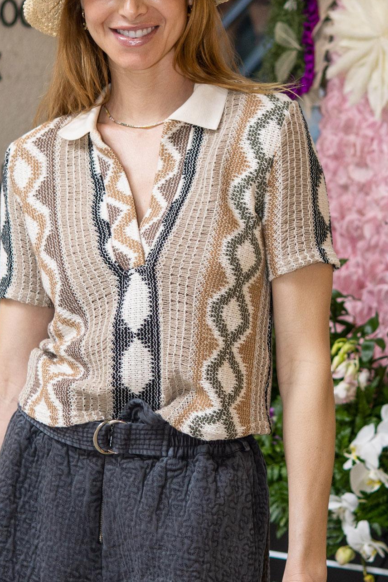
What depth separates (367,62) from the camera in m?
2.76

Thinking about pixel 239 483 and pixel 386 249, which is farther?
pixel 386 249

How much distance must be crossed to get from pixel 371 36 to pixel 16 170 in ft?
4.29

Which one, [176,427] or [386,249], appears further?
[386,249]

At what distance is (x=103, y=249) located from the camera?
5.00 feet

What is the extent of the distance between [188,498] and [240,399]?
12 centimetres

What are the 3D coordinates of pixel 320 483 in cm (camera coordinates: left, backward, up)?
(-13, -151, -20)

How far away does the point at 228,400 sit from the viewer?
1496 mm

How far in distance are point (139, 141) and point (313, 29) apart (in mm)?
1422

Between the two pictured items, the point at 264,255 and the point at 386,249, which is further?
the point at 386,249

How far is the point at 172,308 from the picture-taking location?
58.3 inches

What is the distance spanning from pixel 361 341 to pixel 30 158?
3.38 feet

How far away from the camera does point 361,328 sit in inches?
97.3

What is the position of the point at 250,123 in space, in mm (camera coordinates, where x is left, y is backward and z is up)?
(-61, -1535, 180)

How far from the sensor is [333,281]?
9.56 feet

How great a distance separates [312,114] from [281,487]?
918 millimetres

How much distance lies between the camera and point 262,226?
60.4 inches

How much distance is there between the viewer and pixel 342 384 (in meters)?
2.37

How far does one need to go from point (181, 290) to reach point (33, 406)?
21cm

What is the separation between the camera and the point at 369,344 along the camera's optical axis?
2.43 m

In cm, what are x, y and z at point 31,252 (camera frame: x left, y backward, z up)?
(18, -163, 4)
